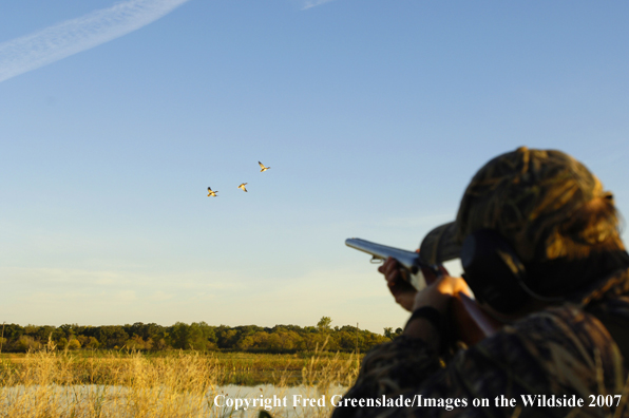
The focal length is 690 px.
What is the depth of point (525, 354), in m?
0.805
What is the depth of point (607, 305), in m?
0.852
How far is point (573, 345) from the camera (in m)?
0.804
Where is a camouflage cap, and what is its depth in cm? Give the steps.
Pixel: (521, 206)
Opposite edges: (422, 242), (602, 185)
Size in the image = √((602 - 422)² + (242 - 185)²) = 189 px
Physical size ≈ 25.0 cm
Distance from the camera = focal length × physical size / size in the image = 690 × 25.0 / 189 = 91.3 cm
